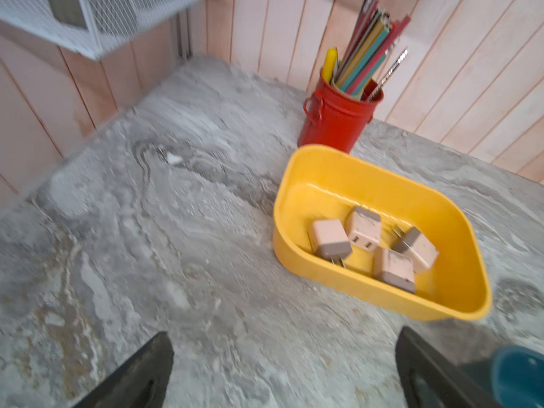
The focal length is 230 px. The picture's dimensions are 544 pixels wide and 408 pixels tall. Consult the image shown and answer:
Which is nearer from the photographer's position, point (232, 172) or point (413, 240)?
point (413, 240)

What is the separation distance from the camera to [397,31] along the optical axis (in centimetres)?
24.6

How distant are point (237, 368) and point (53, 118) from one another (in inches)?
14.62

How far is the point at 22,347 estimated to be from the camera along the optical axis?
0.618 ft

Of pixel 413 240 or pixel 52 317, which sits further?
pixel 413 240

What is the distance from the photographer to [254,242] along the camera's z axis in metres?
0.272

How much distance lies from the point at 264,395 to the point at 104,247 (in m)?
0.202

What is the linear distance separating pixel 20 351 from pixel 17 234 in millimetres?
106

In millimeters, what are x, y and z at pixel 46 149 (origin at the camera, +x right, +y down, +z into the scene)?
(-296, -68, 319)

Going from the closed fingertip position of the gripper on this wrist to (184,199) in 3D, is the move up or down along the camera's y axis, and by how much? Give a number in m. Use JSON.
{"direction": "up", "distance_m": 0.057}

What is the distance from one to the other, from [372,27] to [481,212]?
0.345 meters

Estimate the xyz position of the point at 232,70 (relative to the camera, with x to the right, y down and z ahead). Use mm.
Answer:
(-81, -261, 485)

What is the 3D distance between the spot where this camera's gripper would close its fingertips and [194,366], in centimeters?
14.8

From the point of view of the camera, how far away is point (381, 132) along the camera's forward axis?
453 mm

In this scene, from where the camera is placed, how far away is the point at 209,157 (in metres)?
0.338

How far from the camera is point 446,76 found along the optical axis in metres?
0.428

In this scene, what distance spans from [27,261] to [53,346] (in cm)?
8.2

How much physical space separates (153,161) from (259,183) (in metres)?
0.144

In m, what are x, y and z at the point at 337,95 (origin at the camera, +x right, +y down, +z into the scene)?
(0.084, -0.129, 0.289)

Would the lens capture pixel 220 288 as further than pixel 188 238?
No

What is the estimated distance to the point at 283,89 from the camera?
0.480 m

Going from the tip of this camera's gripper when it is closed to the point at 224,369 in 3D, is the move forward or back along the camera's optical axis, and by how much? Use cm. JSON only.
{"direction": "forward", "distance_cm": 10.6}

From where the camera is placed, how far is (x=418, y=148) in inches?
17.72

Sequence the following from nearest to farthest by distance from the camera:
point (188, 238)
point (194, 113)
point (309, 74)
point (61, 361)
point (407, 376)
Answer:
point (407, 376) → point (61, 361) → point (188, 238) → point (194, 113) → point (309, 74)

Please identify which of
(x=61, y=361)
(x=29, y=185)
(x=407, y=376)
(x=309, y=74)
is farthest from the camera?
(x=309, y=74)

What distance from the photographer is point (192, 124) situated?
1.217 ft

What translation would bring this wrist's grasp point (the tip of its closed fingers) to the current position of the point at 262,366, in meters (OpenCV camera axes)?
(-0.014, 0.086, 0.111)
